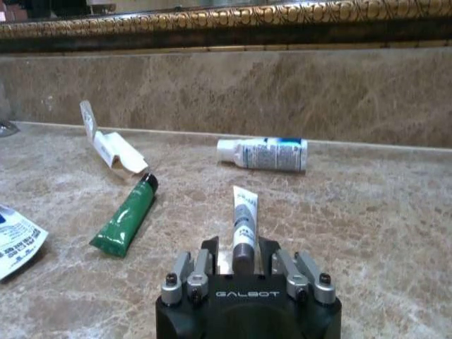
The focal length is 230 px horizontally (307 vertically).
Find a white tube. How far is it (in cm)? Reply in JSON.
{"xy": [245, 200], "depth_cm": 27.4}
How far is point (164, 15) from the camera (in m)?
0.428
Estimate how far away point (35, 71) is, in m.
0.549
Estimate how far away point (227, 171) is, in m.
0.363
